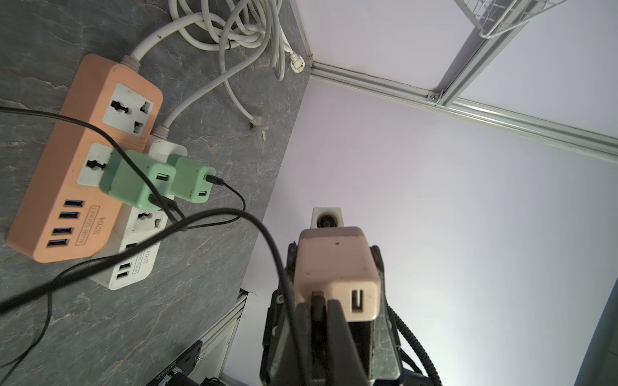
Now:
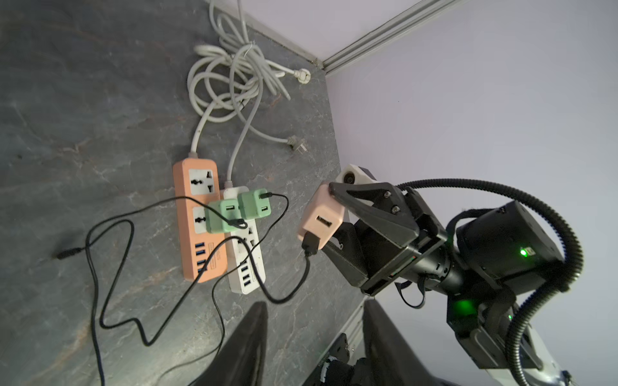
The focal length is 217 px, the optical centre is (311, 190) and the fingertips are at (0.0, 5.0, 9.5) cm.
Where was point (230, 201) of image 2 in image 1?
[165, 165]
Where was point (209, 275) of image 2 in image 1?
[64, 253]
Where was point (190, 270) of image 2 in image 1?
[31, 234]
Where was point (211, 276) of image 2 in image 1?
[68, 256]
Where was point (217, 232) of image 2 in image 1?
[120, 198]
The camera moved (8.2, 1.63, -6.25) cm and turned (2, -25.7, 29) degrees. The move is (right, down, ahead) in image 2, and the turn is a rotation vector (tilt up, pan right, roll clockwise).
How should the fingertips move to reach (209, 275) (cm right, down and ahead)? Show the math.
Same point in image 1: (64, 253)
Lens distortion: small
Without the rotation = (64, 253) rotated by (-2, 25.7, -29) degrees = (257, 308)
Parallax in x = 257 - 209 = 48 px
Pixels from centre = 257 - 311 = -54 px
Depth = (focal length * move right - pixels from centre * move ahead) / parallax = (217 * 8.2 - (-54) * (-6.25)) / 48 = (1779.4 - 337.5) / 48 = 1441.9 / 48 = 30.0 cm
Right of the camera ~ -14.2 cm
Down from the camera ~ 11.0 cm
Offset = (right, down, depth) - fingertips = (-14.2, 11.0, 30.0) - (0.0, 5.0, 9.5) = (-14.2, 6.0, 20.5) cm
Between the fingers? no
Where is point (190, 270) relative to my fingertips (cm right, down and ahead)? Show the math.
Same point in image 1: (31, 234)
Lens distortion: small
Without the rotation = (31, 234) rotated by (-2, 25.7, -29) degrees = (235, 301)
Parallax in x = 235 - 190 = 45 px
Pixels from centre = 235 - 311 = -76 px
Depth = (focal length * move right - pixels from centre * move ahead) / parallax = (217 * 8.2 - (-76) * (-6.25)) / 45 = (1779.4 - 475) / 45 = 1304.4 / 45 = 29.0 cm
Right of the camera ~ -16.2 cm
Down from the camera ~ 9.9 cm
Offset = (right, down, depth) - fingertips = (-16.2, 9.9, 29.0) - (0.0, 5.0, 9.5) = (-16.2, 4.9, 19.5) cm
Between the fingers? no
